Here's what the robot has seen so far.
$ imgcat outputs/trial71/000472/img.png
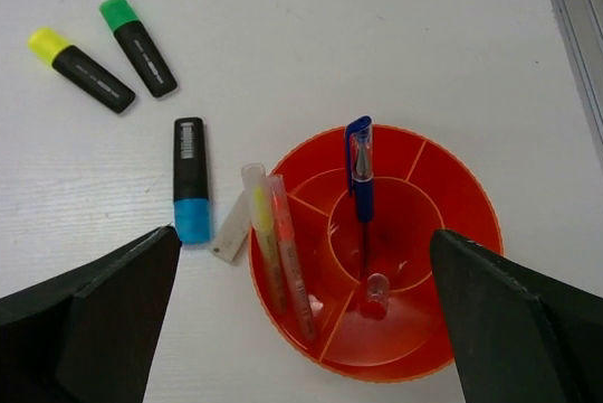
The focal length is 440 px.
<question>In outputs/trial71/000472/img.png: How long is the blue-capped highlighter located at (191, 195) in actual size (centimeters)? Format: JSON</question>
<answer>{"result_cm": 10.5}</answer>
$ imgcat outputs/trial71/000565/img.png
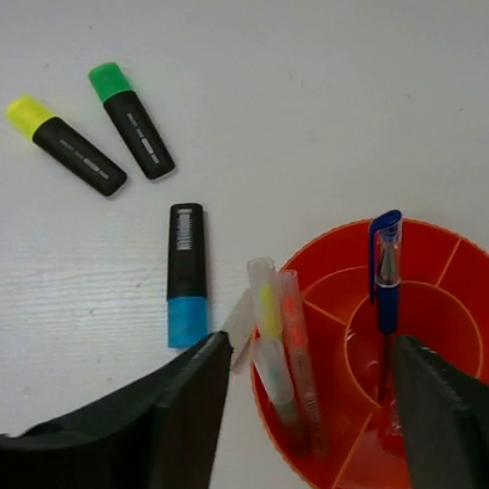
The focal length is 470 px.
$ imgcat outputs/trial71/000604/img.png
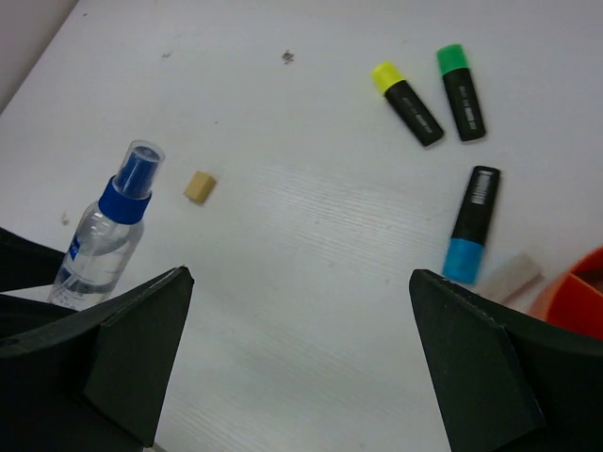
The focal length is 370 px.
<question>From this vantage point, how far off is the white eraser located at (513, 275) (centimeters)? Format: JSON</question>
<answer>{"result_cm": 28.5}</answer>
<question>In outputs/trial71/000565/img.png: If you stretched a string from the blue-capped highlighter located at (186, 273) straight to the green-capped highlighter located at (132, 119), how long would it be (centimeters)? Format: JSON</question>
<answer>{"result_cm": 13.2}</answer>
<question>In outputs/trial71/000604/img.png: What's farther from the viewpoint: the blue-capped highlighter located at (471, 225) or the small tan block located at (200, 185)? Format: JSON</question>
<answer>{"result": "small tan block"}</answer>
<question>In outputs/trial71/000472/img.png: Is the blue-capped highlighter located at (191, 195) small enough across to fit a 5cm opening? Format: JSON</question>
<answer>{"result": true}</answer>
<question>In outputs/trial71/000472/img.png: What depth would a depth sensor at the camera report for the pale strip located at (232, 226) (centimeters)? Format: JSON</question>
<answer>{"result_cm": 33.4}</answer>
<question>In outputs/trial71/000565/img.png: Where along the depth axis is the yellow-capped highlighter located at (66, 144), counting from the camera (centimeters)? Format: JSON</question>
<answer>{"result_cm": 34.4}</answer>
